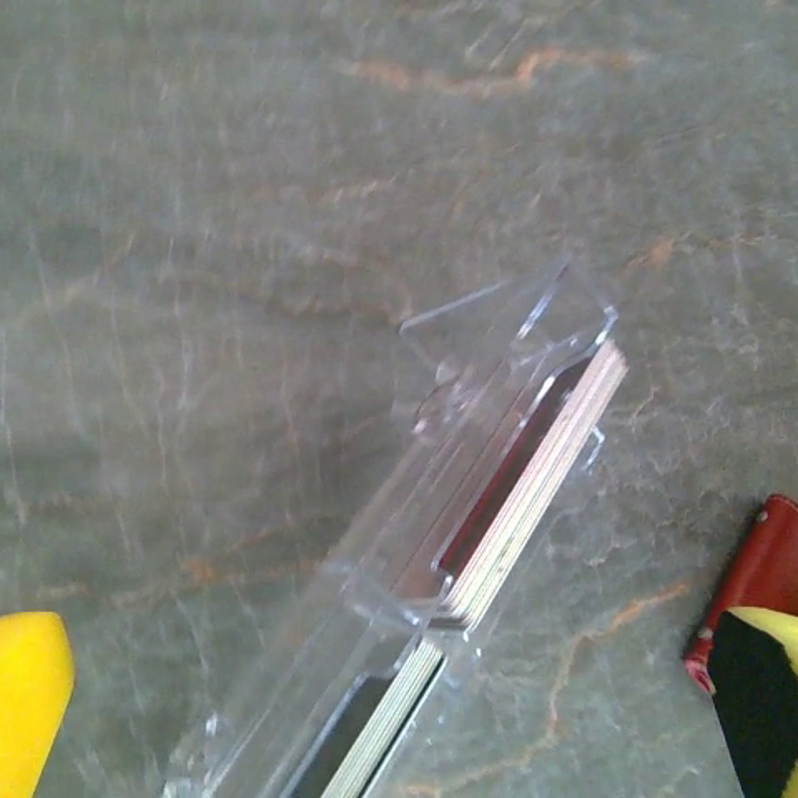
What depth does the camera see the red cover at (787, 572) at? No need to be exact.
329 millimetres
Left/right offset of the red cover with respect to the end effector? No need to be exact.
Right by 204 millimetres
